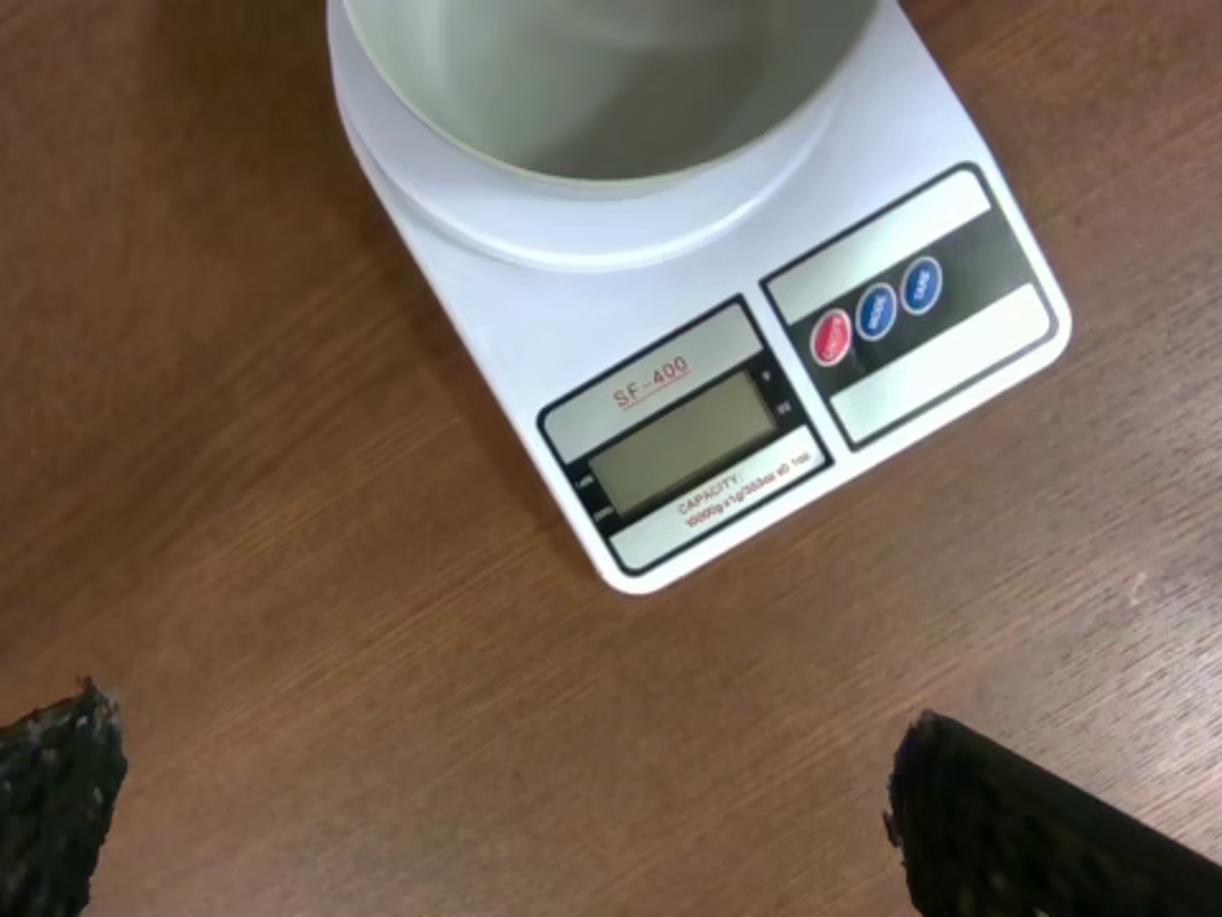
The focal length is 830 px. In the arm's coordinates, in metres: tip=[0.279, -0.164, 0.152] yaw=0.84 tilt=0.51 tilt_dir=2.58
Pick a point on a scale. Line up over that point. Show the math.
Scale: at (731, 329)
Going straight down, the gripper lands at: (562, 592)
Error right in the picture ~ 0.048 m
Error up in the picture ~ 0.077 m
Picture right, in the arm's axes = (cos(yaw), sin(yaw)) = (cos(0.84), sin(0.84)) = (0.667, 0.745)
Picture up, in the arm's axes = (-sin(yaw), cos(yaw)) = (-0.745, 0.667)
Move = error right * picture right + error up * picture up = 0.048 * (0.667, 0.745) + 0.077 * (-0.745, 0.667) = (-0.025, 0.087) m
New position = tip + move = (0.279, -0.164) + (-0.025, 0.087) = (0.254, -0.077) m
Length of the move = sqrt((-0.025)**2 + 0.087**2) = 0.091 m
Already lined up (within 0.02 m)? 0.091 >= 0.02, so no
